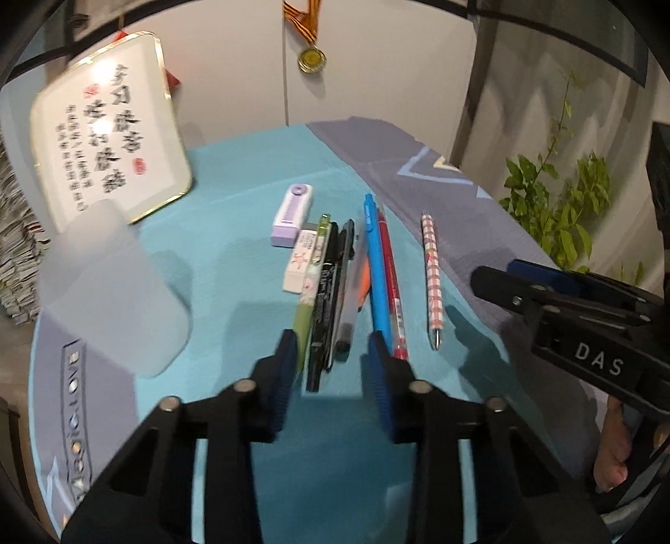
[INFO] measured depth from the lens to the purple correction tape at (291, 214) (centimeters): 21.2
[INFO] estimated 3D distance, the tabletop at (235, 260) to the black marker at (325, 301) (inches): 3.4
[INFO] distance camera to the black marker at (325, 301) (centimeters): 16.7
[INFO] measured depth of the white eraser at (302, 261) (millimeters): 186
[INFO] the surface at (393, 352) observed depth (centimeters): 14.8
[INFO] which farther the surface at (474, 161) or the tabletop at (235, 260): surface at (474, 161)
